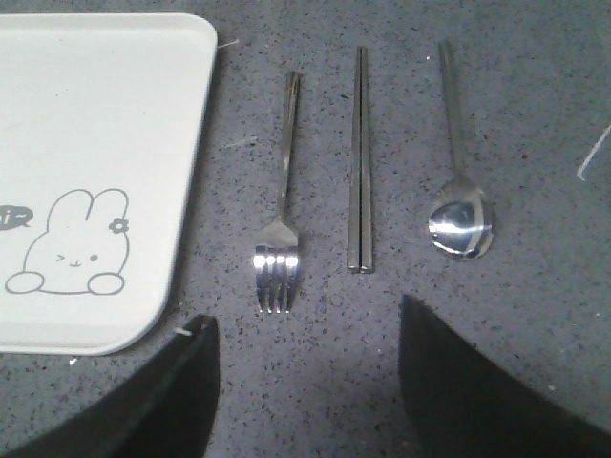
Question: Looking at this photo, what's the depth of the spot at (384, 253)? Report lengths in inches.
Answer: The depth is 10.5 inches.

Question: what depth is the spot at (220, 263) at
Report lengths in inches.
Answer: Somewhere near 10.6 inches.

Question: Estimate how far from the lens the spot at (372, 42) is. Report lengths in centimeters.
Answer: Its depth is about 36.2 centimeters.

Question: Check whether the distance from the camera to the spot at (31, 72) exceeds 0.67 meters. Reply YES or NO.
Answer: NO

